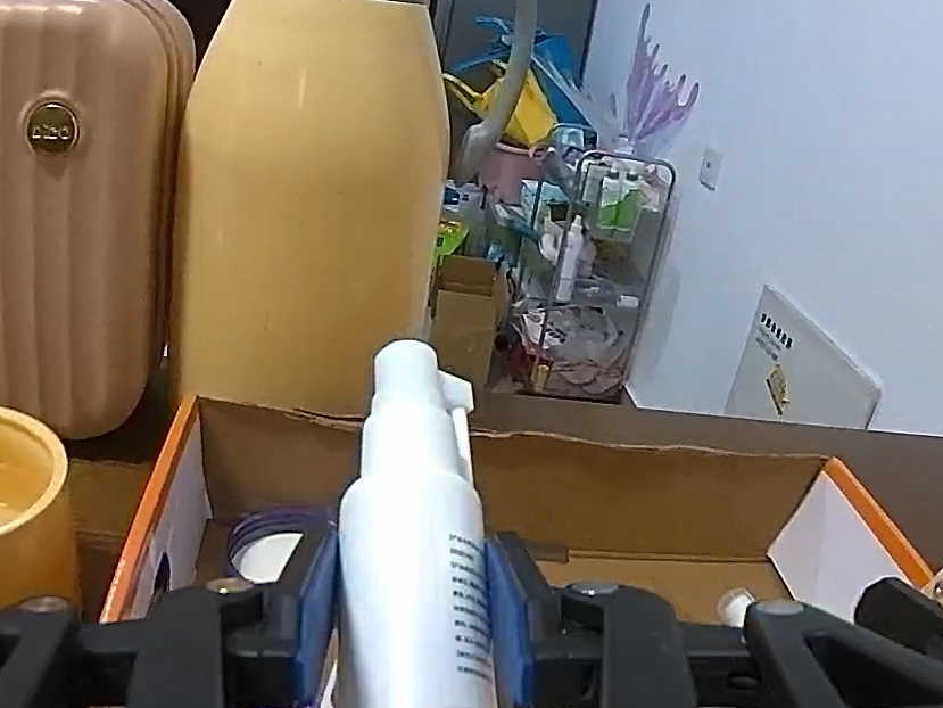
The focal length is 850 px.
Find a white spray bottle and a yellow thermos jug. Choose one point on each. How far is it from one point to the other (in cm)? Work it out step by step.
White spray bottle: pixel (415, 689), depth ≈ 11.7 cm
Yellow thermos jug: pixel (314, 149), depth ≈ 37.8 cm
Gap across the image ≈ 14.5 cm
Depth gap = 37.8 - 11.7 = 26.1 cm
Straight-line distance = √(gap across the image² + depth gap²) = √(14.5² + 26.1²) = 29.9 cm
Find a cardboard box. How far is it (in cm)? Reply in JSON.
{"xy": [693, 525], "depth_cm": 41.9}
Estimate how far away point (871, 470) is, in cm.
55.0
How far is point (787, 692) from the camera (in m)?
0.08
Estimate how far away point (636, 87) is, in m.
2.31
